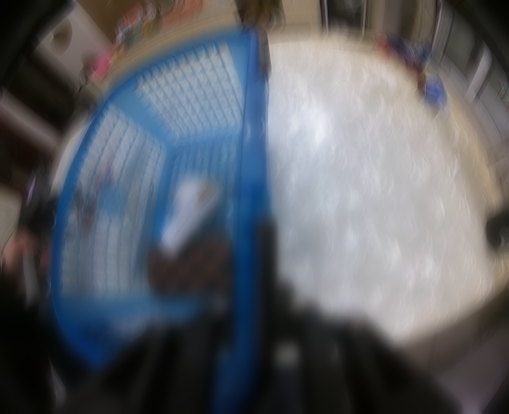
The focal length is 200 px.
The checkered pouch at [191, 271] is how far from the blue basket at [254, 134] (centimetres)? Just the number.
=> 16.3
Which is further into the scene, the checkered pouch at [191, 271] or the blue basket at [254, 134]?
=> checkered pouch
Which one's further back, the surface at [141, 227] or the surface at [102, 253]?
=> surface at [141, 227]
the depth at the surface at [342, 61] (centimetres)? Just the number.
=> 26.2
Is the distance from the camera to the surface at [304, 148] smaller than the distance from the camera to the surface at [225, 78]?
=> No
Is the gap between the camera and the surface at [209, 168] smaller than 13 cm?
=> No
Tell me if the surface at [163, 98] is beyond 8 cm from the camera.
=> Yes
